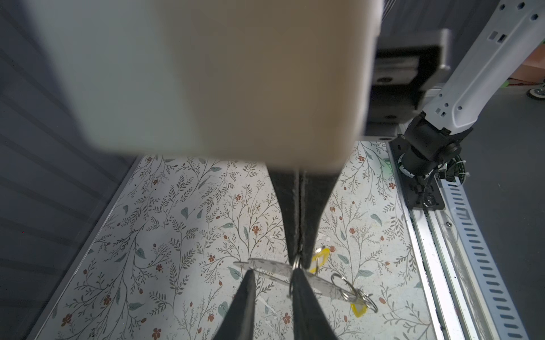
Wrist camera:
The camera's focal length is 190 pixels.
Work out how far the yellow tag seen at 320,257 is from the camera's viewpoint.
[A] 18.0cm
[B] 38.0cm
B
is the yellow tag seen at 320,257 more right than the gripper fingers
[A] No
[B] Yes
B
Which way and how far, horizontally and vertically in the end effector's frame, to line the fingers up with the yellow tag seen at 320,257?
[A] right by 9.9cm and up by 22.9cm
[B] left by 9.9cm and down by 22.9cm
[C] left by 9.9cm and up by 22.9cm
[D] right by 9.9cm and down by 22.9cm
D
